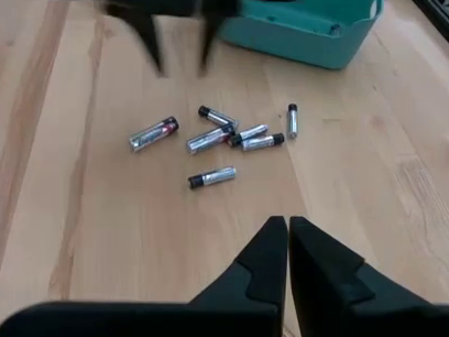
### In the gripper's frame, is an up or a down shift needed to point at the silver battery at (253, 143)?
Move down.

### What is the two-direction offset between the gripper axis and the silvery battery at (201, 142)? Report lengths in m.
Move 0.061 meters left and 0.040 meters down.

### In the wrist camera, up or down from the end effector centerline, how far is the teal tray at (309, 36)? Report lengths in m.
0.052 meters up in the wrist view.

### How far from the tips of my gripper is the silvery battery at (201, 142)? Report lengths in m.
Roughly 0.236 meters.

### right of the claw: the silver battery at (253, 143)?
nope

